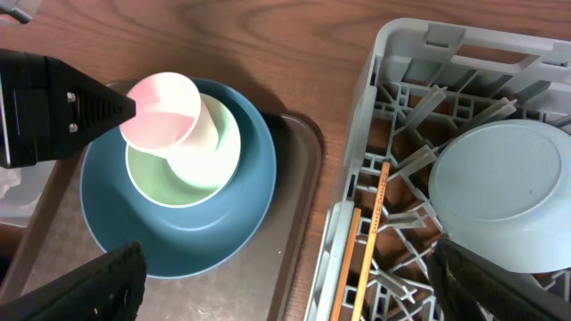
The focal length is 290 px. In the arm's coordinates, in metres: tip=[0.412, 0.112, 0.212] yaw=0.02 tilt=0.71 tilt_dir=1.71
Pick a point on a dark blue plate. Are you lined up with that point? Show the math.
Dark blue plate: at (191, 236)
Where the gripper would land if it went straight down: (304, 249)
Gap right in the picture ≈ -0.122 m
Gap up in the picture ≈ 0.011 m
Picture right, in the arm's axes = (cos(yaw), sin(yaw)) = (cos(0.02), sin(0.02)) = (1.000, 0.020)
Picture up, in the arm's axes = (-sin(yaw), cos(yaw)) = (-0.020, 1.000)
Move = gap right · picture right + gap up · picture up = -0.122 · (1.000, 0.020) + 0.011 · (-0.020, 1.000) = (-0.122, 0.009) m
Goal = tip + move = (0.412, 0.112) + (-0.122, 0.009) = (0.290, 0.121) m
Distance to move = √((-0.122)² + 0.009²) = 0.122 m
Lined up (within 0.02 m)? 0.122 ≥ 0.02, so no
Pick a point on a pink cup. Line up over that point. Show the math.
Pink cup: at (169, 130)
Where the gripper would land if it went straight down: (304, 249)
Gap right in the picture ≈ -0.121 m
Gap up in the picture ≈ 0.105 m
Picture right, in the arm's axes = (cos(yaw), sin(yaw)) = (cos(0.02), sin(0.02)) = (1.000, 0.020)
Picture up, in the arm's axes = (-sin(yaw), cos(yaw)) = (-0.020, 1.000)
Move = gap right · picture right + gap up · picture up = -0.121 · (1.000, 0.020) + 0.105 · (-0.020, 1.000) = (-0.123, 0.103) m
Goal = tip + move = (0.412, 0.112) + (-0.123, 0.103) = (0.289, 0.215) m
Distance to move = √((-0.123)² + 0.103²) = 0.160 m
Lined up already (within 0.02 m)? 0.160 ≥ 0.02, so no
